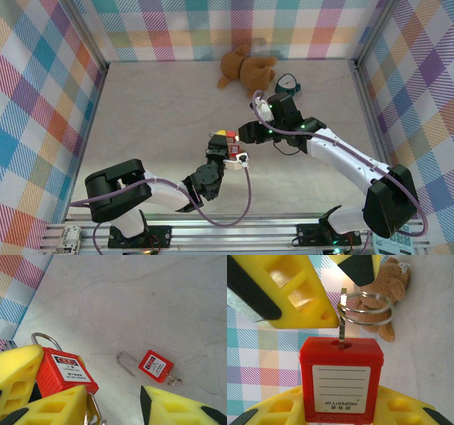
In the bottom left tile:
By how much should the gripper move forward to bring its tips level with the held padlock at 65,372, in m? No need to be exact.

0.01 m

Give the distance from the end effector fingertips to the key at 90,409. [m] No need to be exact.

0.02 m

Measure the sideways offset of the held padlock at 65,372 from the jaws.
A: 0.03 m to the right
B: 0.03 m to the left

B

